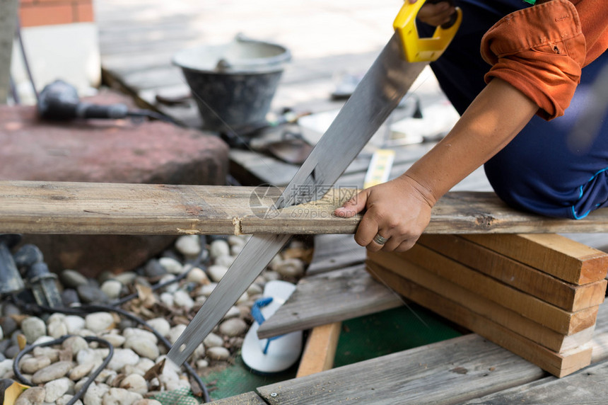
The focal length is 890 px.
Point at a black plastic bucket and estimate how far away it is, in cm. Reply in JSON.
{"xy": [232, 81], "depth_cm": 232.0}
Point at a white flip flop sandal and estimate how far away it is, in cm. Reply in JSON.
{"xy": [276, 345], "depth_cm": 163.8}
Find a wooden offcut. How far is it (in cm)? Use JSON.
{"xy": [481, 307], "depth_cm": 153.1}
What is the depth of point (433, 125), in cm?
243.7
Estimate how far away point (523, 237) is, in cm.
145.3
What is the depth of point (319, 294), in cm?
165.3
